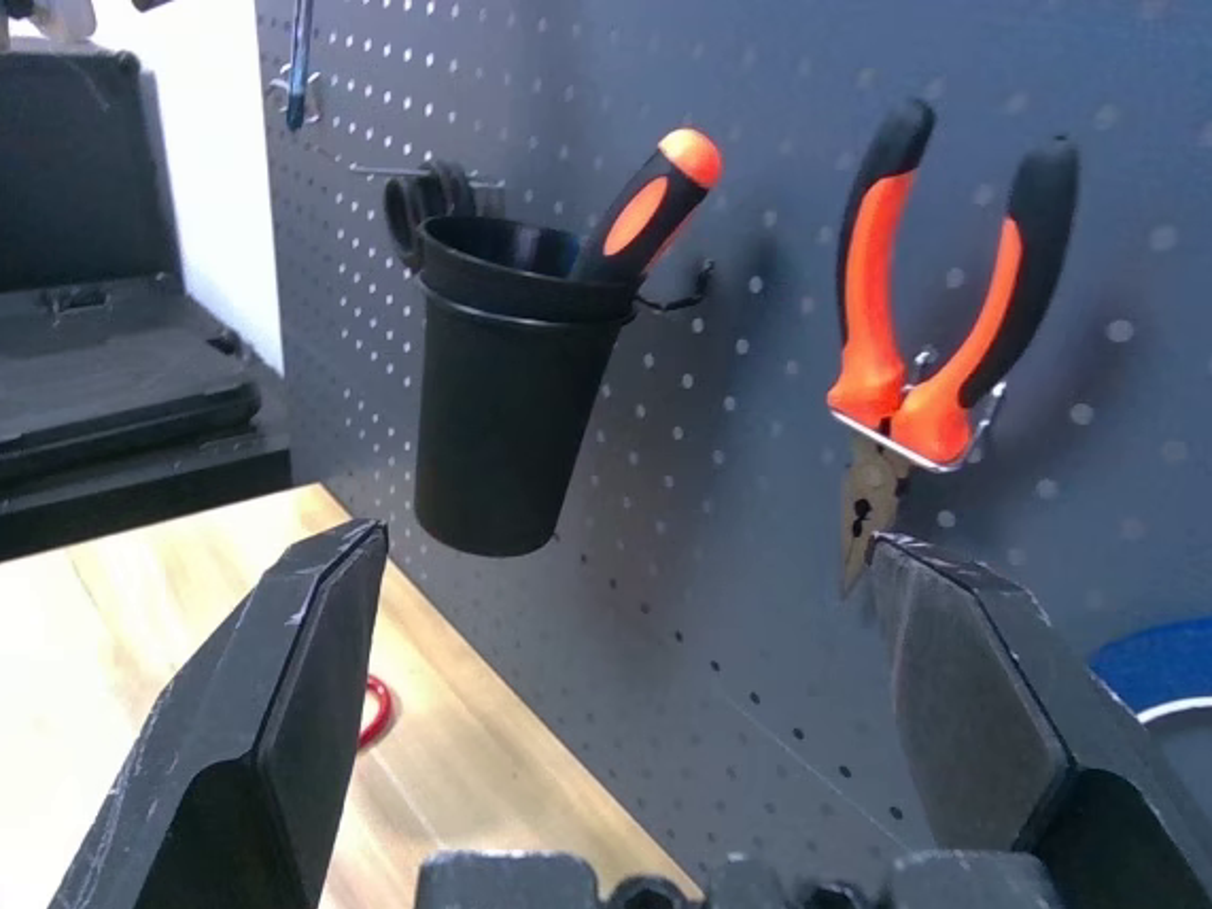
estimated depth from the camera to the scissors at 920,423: 238 mm
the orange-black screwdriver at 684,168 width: 22 mm
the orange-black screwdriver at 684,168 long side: 56 mm
